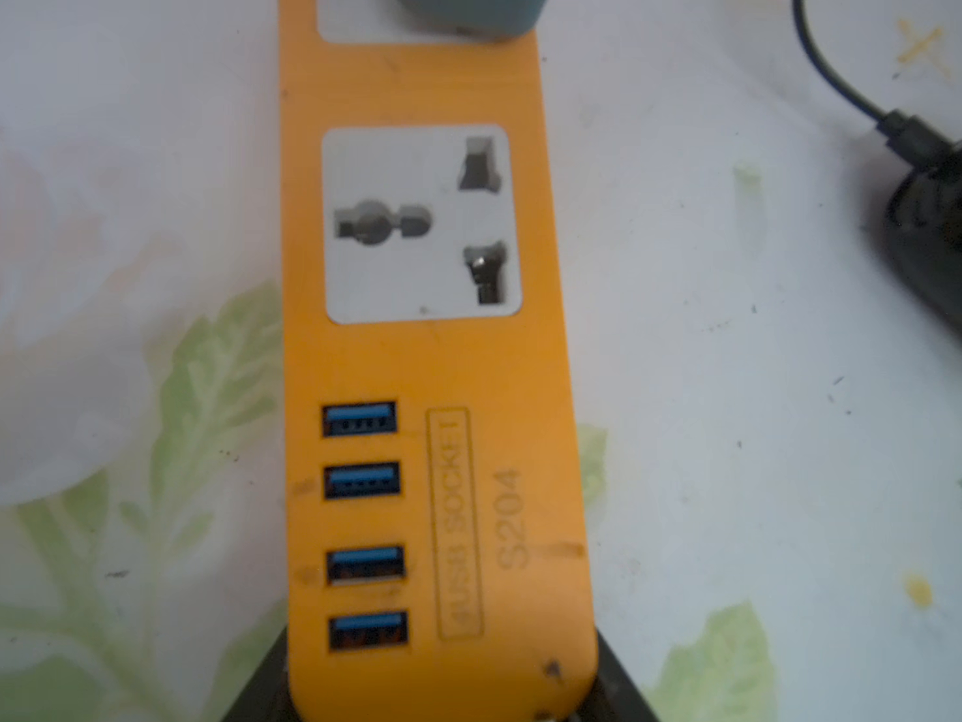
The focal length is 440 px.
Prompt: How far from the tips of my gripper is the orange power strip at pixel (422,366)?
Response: approx. 2.2 in

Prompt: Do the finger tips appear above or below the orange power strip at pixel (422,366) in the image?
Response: below

